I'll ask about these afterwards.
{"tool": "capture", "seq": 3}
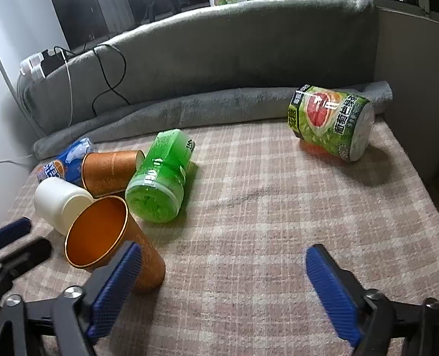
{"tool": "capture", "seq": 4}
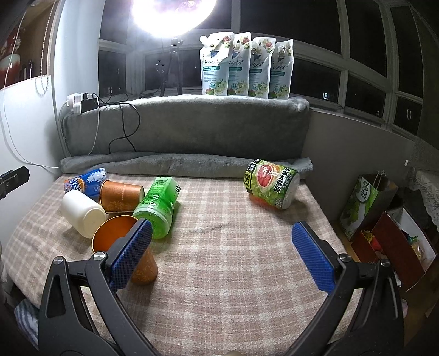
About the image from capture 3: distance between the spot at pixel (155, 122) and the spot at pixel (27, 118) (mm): 468
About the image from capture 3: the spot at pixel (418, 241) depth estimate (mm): 170
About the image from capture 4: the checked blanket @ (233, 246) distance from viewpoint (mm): 255
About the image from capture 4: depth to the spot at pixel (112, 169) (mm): 431
